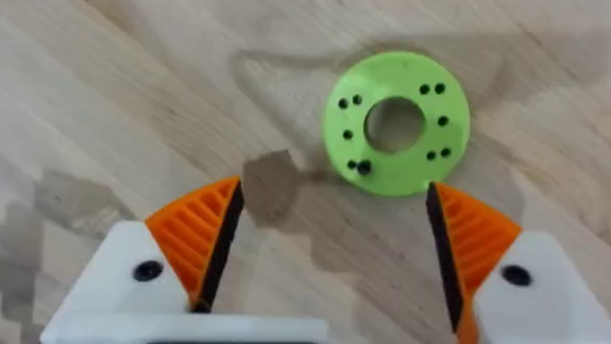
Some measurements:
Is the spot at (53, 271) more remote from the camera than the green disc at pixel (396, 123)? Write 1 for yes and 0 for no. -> 1
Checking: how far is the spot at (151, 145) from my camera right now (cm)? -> 28.3 cm
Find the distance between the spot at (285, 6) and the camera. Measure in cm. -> 24.8 cm
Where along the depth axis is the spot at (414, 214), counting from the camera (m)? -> 0.263 m
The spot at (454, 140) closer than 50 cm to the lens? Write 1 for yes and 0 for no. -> 1
